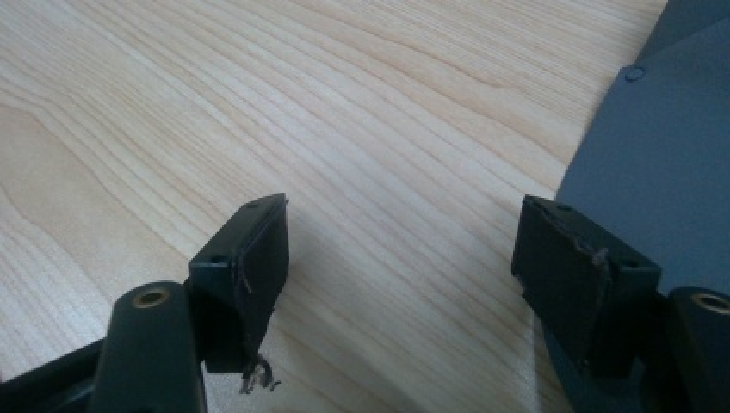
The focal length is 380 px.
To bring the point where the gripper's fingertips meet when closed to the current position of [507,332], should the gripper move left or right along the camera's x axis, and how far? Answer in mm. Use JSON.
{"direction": "right", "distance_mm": 29}

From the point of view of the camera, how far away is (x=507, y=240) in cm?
11.2

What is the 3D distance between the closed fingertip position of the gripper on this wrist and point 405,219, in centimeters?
0.6

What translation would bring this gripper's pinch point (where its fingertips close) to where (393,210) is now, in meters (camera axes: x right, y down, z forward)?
(0.000, -0.005, 0.005)

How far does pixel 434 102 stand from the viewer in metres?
0.138

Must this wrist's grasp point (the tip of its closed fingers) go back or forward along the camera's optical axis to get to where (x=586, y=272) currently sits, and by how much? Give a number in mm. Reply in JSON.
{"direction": "back", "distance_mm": 44}

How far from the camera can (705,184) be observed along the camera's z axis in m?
0.101

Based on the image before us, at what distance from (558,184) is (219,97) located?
0.405ft

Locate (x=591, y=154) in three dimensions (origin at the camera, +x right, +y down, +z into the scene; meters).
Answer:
(0.075, -0.017, 0.123)

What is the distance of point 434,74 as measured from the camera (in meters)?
0.145

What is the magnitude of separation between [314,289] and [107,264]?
0.062 meters

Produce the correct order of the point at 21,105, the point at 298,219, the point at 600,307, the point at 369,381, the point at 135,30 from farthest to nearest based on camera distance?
the point at 135,30
the point at 21,105
the point at 298,219
the point at 369,381
the point at 600,307

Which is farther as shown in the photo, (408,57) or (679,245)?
(408,57)

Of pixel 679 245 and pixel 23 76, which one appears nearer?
pixel 679 245

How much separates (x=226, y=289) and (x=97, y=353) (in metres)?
0.022

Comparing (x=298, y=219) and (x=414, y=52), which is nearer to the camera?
(x=298, y=219)

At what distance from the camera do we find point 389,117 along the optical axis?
13.5 cm

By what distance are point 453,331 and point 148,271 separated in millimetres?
88

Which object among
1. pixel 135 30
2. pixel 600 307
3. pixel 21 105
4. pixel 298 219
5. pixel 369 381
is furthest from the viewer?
pixel 135 30

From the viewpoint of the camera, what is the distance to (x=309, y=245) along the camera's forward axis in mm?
112

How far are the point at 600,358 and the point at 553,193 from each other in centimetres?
6.3

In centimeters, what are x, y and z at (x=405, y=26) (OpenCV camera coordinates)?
(1.7, -7.6, 15.9)

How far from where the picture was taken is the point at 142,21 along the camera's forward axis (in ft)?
0.530

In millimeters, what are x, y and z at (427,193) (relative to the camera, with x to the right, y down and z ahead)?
(20, -4, 120)

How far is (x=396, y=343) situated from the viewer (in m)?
0.099

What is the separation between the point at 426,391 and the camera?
0.306 feet

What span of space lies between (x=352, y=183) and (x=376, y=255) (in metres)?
0.026
